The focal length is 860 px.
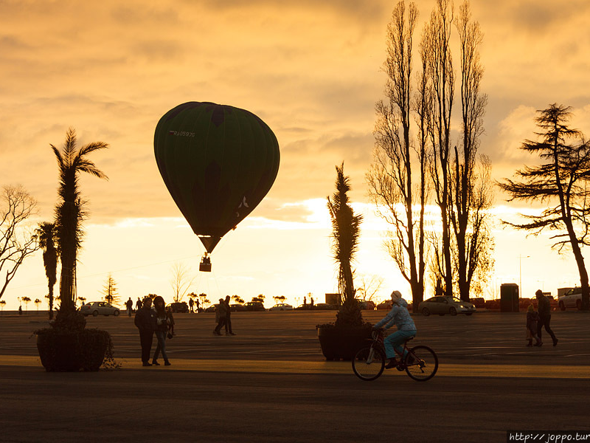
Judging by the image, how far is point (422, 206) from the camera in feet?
228

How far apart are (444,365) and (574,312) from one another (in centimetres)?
4787

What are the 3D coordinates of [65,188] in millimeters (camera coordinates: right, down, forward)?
(-5985, -855, 22510)

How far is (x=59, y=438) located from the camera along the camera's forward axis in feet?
31.5

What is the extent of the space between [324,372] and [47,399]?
654cm

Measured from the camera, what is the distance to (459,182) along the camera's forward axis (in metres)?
69.5

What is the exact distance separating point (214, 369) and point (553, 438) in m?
11.4

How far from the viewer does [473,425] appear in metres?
10.1

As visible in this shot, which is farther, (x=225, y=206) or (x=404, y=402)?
(x=225, y=206)

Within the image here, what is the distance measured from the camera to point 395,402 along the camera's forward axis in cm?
1269

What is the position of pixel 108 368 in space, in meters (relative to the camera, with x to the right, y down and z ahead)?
(-4.43, 3.50, 20.55)

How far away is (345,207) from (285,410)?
13.6 m

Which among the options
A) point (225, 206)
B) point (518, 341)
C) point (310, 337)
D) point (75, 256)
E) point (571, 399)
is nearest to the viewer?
point (571, 399)

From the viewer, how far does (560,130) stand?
66.2m

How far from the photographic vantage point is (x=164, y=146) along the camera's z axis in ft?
128

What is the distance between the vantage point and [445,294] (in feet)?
233

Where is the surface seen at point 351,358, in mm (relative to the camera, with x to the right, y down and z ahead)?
(1456, 3529, 22260)

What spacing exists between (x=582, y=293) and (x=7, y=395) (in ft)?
195

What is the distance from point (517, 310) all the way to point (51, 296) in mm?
37739

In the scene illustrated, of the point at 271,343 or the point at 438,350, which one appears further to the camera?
the point at 271,343

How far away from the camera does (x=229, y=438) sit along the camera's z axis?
950 centimetres

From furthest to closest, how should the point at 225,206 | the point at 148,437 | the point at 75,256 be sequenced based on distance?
1. the point at 225,206
2. the point at 75,256
3. the point at 148,437

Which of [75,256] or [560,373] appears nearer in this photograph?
[560,373]
